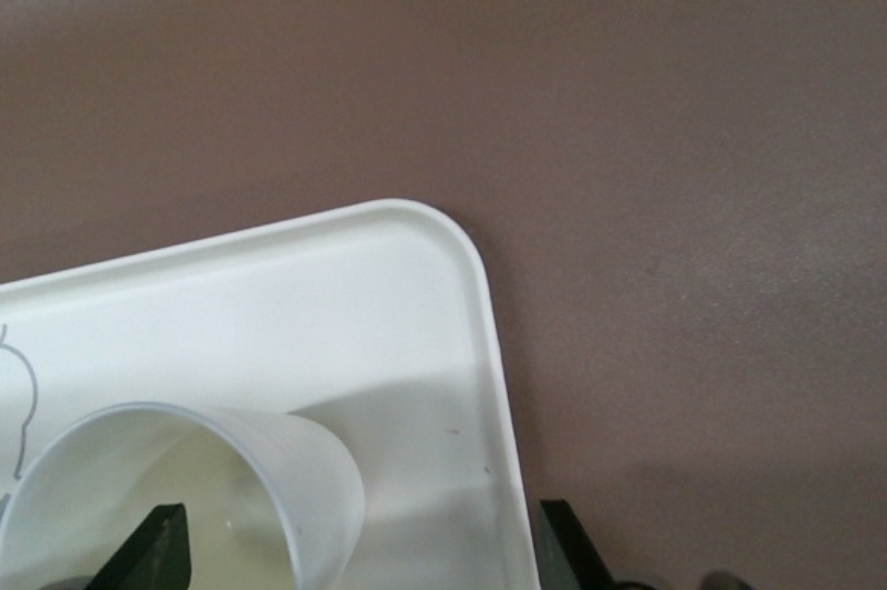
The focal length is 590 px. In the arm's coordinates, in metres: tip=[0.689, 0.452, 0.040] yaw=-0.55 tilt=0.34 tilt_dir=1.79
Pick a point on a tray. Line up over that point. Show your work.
Tray: at (341, 317)
Going straight down, the gripper lands at: (362, 511)
Error right in the picture ≈ -0.018 m
Error up in the picture ≈ 0.058 m
Picture right, in the arm's axes = (cos(yaw), sin(yaw)) = (cos(-0.55), sin(-0.55)) = (0.853, -0.523)
Picture up, in the arm's axes = (-sin(yaw), cos(yaw)) = (0.523, 0.853)
Move = error right × picture right + error up × picture up = -0.018 × (0.853, -0.523) + 0.058 × (0.523, 0.853) = (0.015, 0.059) m
Goal = tip + move = (0.689, 0.452) + (0.015, 0.059) = (0.704, 0.511) m
Length of the move = √(0.015² + 0.059²) = 0.061 m
Lined up already (within 0.02 m)? 0.061 ≥ 0.02, so no
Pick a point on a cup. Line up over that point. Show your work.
Cup: at (269, 488)
Going straight down, the gripper lands at: (362, 511)
Error right in the picture ≈ -0.008 m
Error up in the picture ≈ 0.014 m
Picture right, in the arm's axes = (cos(yaw), sin(yaw)) = (cos(-0.55), sin(-0.55)) = (0.853, -0.523)
Picture up, in the arm's axes = (-sin(yaw), cos(yaw)) = (0.523, 0.853)
Move = error right × picture right + error up × picture up = -0.008 × (0.853, -0.523) + 0.014 × (0.523, 0.853) = (0.000, 0.016) m
Goal = tip + move = (0.689, 0.452) + (0.000, 0.016) = (0.689, 0.468) m
Length of the move = √(0.000² + 0.016²) = 0.016 m
Lined up already (within 0.02 m)? 0.016 < 0.02, so yes
